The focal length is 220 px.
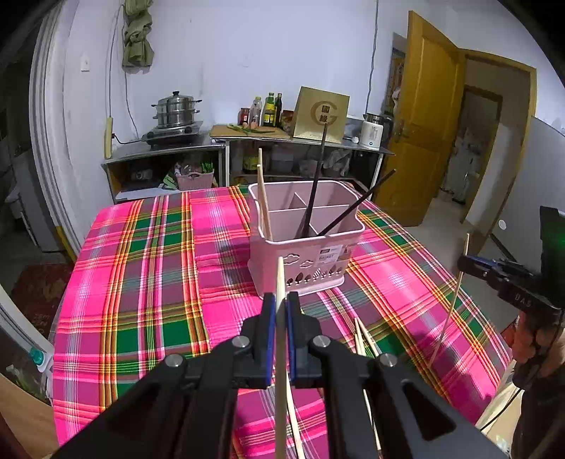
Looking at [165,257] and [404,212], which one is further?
[404,212]

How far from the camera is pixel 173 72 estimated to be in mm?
1003

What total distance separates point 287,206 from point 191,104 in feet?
3.755

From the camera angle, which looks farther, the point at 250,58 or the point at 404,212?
the point at 404,212

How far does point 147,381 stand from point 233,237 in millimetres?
370

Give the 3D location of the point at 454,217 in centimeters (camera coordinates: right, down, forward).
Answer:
(256.1, -36.9, 240.4)

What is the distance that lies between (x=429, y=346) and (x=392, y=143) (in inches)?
58.02

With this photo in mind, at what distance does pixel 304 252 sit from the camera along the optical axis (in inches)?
10.58

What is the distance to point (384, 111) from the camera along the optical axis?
1487 mm

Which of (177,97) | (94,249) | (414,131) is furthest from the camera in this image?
(414,131)

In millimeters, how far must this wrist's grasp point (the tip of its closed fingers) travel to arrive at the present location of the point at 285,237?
173

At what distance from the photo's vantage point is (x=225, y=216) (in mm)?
468

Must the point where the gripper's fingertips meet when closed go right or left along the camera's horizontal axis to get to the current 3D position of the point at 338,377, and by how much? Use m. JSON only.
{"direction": "right", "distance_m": 0.019}

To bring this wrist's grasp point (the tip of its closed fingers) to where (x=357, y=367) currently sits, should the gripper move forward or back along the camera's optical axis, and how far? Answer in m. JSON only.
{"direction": "back", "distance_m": 0.064}

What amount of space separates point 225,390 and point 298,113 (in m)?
1.264

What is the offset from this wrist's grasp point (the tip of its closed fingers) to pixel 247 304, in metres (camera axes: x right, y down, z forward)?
(-0.046, 0.054, 0.168)

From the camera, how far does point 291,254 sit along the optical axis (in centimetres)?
26.3

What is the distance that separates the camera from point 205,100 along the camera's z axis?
3.940 ft

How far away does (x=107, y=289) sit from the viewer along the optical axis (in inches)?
10.69

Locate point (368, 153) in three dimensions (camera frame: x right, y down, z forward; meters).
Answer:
(0.681, -0.681, 1.472)

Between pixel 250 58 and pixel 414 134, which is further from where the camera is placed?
pixel 414 134

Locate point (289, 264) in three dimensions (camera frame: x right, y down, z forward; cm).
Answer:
(1.3, 2.8, 27.4)

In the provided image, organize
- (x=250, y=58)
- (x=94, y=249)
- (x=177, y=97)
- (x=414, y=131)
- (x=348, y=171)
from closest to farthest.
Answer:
(x=94, y=249), (x=177, y=97), (x=250, y=58), (x=414, y=131), (x=348, y=171)

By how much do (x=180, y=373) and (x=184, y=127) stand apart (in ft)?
4.049

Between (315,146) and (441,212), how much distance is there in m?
2.231

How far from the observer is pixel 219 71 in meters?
1.094

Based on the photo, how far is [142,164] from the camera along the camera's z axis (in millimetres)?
1078
